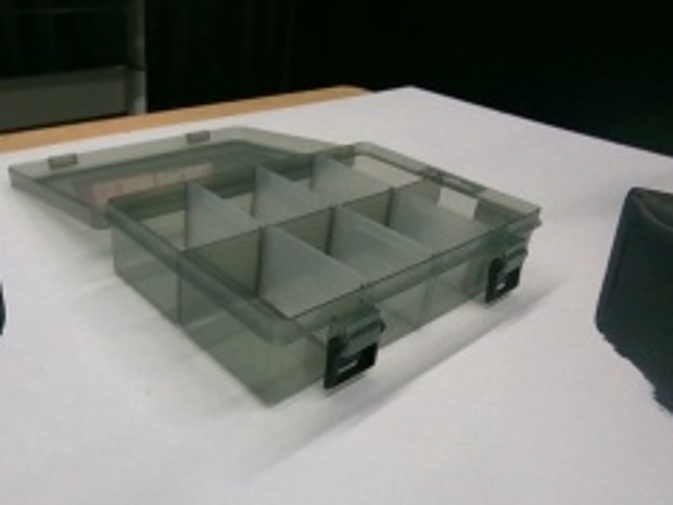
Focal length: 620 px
Q: Which one is more in the foreground, pixel (523, 452) or pixel (484, 194)?
A: pixel (523, 452)
Q: How far from pixel (484, 194) is pixel (523, 452)?
A: 17.0 cm
Q: Camera-to-pixel (26, 285) range?
A: 29.0 cm
Q: How far does pixel (21, 373) lie from the point of view of this shot?
A: 23.5 cm
Q: Is pixel (97, 80) farther from the camera than pixel (137, 236), or is it the other way around?
A: pixel (97, 80)
Q: Along the viewing direction, how far away is pixel (254, 55)?
A: 195.5 cm
